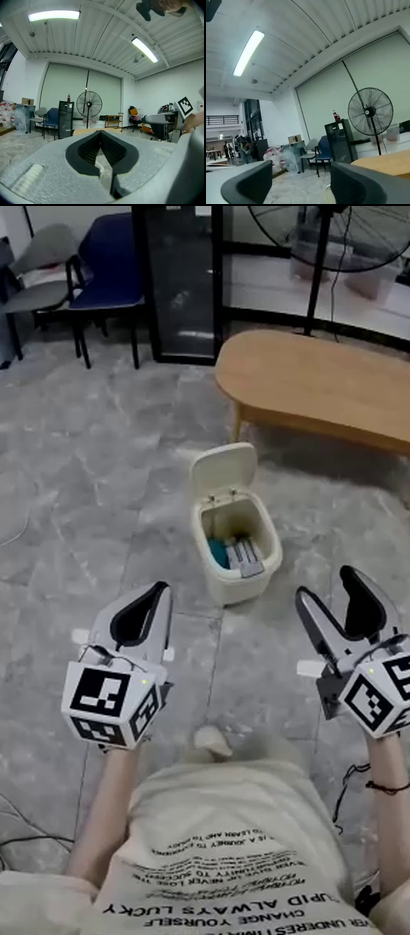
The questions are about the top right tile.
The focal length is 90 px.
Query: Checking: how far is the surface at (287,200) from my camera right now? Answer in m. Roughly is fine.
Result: 0.87m
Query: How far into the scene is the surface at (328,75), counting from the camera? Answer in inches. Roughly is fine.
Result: 102in
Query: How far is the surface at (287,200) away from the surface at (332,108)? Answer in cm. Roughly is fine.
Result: 223cm
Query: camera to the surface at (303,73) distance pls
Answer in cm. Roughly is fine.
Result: 279cm
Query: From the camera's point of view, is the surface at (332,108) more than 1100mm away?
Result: yes
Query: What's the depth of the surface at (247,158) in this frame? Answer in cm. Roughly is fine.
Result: 232cm
